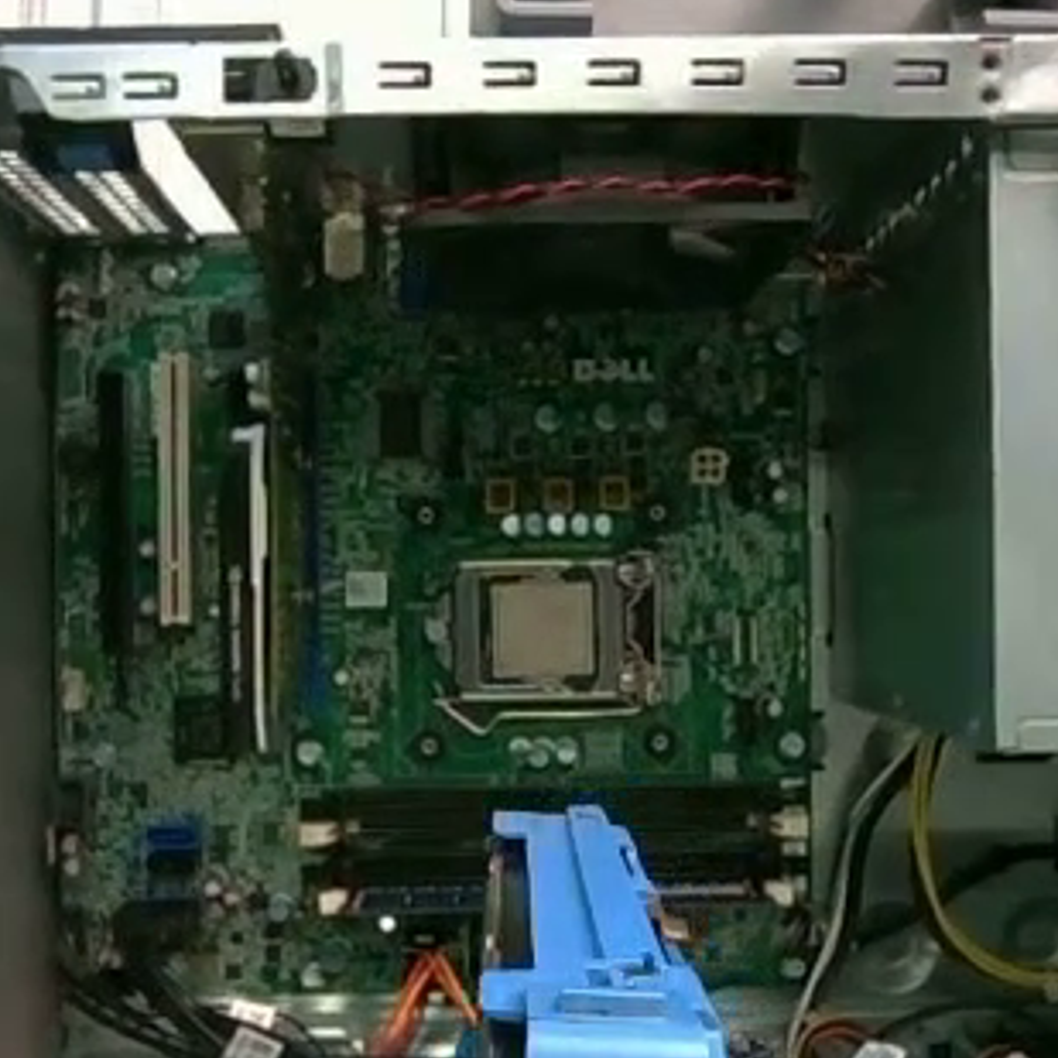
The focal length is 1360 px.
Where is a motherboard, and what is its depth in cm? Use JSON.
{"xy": [416, 563], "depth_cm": 43.8}
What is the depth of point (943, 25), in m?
0.45
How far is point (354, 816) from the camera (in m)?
0.43
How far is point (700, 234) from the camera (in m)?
0.32
